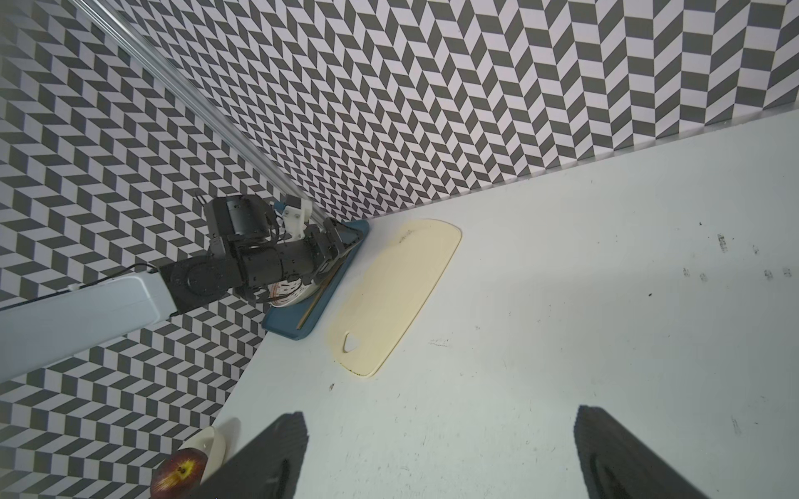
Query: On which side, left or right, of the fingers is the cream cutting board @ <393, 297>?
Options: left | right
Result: left
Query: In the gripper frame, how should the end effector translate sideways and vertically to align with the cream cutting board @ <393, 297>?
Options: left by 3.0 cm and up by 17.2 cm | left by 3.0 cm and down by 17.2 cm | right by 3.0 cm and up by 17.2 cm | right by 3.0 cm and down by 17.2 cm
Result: left by 3.0 cm and down by 17.2 cm
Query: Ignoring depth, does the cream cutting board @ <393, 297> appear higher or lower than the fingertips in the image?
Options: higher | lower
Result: higher
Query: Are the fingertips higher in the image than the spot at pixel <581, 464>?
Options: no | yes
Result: yes
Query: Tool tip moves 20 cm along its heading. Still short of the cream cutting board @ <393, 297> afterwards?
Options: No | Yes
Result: Yes
